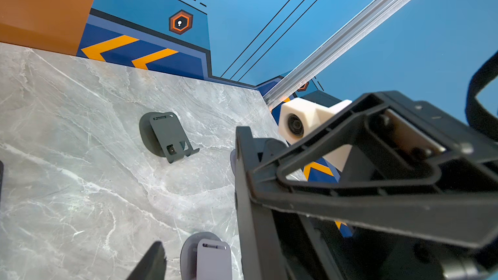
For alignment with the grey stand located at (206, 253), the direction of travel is left.
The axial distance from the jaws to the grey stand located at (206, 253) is 5.0 inches.
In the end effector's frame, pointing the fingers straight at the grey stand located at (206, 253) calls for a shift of 0.7 inches left and 7.1 inches down.
